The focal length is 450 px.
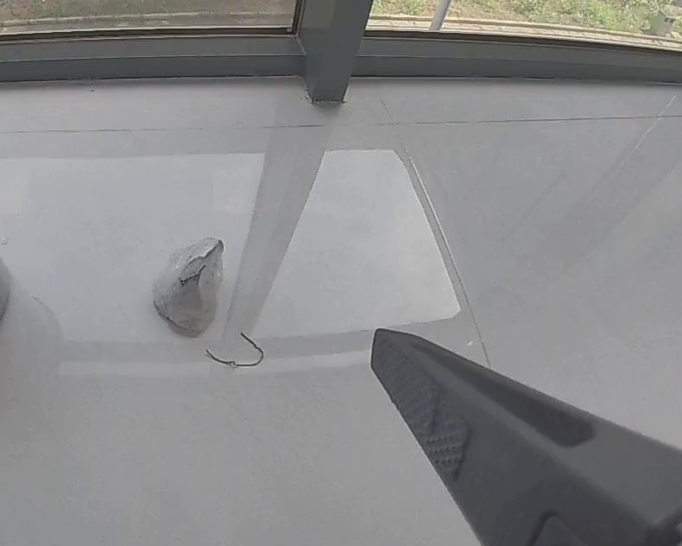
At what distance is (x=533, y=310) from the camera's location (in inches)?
28.97

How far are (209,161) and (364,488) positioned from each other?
51.1 centimetres

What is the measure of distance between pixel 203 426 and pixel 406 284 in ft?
1.109

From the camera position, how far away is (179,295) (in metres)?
0.575

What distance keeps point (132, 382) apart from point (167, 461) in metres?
0.102

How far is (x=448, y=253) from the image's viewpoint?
29.01 inches

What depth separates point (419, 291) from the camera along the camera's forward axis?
27.25 inches

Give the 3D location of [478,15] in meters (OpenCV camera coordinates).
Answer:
(0.357, -0.551, 0.959)

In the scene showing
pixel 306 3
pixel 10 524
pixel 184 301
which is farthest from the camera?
pixel 306 3

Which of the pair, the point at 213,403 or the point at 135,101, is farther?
the point at 135,101

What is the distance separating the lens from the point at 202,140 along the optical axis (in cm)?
70.2

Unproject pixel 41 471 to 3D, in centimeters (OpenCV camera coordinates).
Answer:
(-30.7, 25.0, 43.8)

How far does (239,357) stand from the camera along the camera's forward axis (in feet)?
1.880

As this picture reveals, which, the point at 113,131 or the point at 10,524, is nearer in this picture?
the point at 10,524

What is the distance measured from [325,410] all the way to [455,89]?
0.706 metres

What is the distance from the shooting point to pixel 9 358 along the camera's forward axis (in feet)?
1.539

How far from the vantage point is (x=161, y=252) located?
598 mm

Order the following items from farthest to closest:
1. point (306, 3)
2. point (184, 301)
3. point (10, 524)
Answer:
point (306, 3) → point (184, 301) → point (10, 524)

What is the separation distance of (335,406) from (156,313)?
25.2cm

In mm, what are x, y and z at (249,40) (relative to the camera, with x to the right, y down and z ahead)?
(-154, -439, 776)

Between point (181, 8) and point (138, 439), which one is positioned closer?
point (138, 439)

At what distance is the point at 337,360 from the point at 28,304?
0.409 meters

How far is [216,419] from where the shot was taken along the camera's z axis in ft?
1.747
